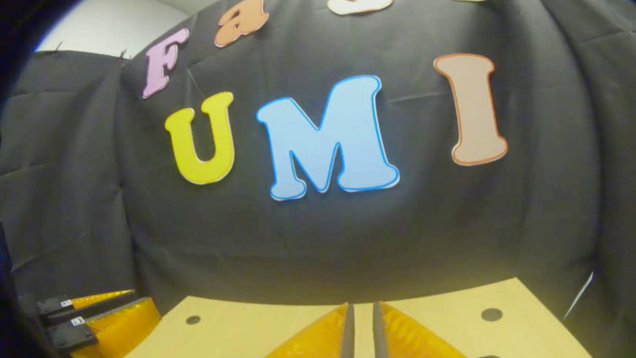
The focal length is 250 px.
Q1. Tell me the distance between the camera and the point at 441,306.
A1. about 49.3 centimeters

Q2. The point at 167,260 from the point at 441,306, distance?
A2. about 107.0 centimeters

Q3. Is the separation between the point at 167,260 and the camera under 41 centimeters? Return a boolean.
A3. false

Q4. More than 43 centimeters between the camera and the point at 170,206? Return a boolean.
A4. true

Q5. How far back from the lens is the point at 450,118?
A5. about 52.4 centimeters

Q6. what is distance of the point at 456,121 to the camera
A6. about 52.1 centimeters

